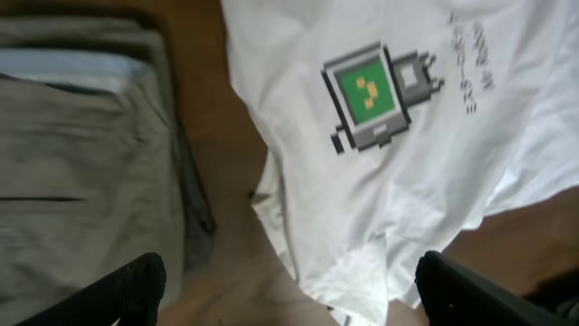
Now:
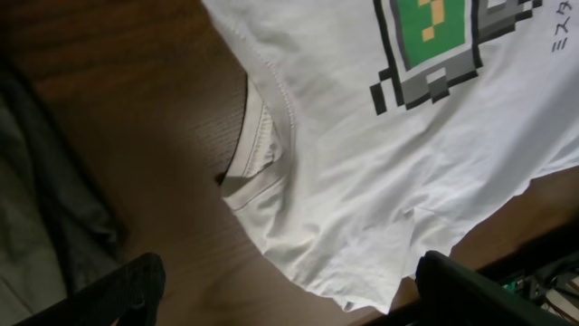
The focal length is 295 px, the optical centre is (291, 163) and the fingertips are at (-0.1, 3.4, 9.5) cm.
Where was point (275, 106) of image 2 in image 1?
[271, 146]
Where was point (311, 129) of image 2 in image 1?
[292, 162]
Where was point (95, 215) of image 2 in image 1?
[202, 208]
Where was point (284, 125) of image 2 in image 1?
[280, 160]
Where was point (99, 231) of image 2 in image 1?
[203, 219]
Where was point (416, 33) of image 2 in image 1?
[360, 103]
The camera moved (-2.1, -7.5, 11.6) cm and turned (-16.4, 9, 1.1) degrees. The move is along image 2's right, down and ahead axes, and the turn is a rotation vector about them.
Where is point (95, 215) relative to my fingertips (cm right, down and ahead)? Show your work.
Same point in image 1: (202, 208)
Lens distortion: small
Without the rotation = (202, 208) rotated by (16.4, -9, -1.1) degrees = (149, 125)
Parallax in y = 125 − 215 = -90 px
Pixels from centre = 125 − 163 = -38 px
Depth = (focal length × move down − pixels from centre × move ahead) / parallax = (295 × (-7.5) − (-38) × 11.6) / (-90) = (-2212.5 − (-440.8)) / (-90) = -1771.7 / (-90) = 19.7 cm
Right of the camera ≈ -13.3 cm
Down from the camera ≈ 3.6 cm
From the fingertips = (right, down, depth) − fingertips = (-13.3, 3.6, 19.7) − (-0.1, 3.4, 9.5) = (-13.2, 0.2, 10.2) cm
If I closed now, would that point be between the fingertips? no
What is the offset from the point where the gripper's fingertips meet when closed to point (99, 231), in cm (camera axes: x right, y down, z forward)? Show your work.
Same point in image 1: (203, 219)
Lens distortion: small
Without the rotation = (203, 219) rotated by (16.4, -9, -1.1) degrees = (151, 137)
Parallax in y = 137 − 231 = -94 px
Pixels from centre = 137 − 163 = -26 px
Depth = (focal length × move down − pixels from centre × move ahead) / parallax = (295 × (-7.5) − (-26) × 11.6) / (-94) = (-2212.5 − (-301.6)) / (-94) = -1910.9 / (-94) = 20.3 cm
Right of the camera ≈ -13.4 cm
Down from the camera ≈ 4.7 cm
From the fingertips = (right, down, depth) − fingertips = (-13.4, 4.7, 20.3) − (-0.1, 3.4, 9.5) = (-13.3, 1.3, 10.8) cm
If I closed now, would that point be between the fingertips? no
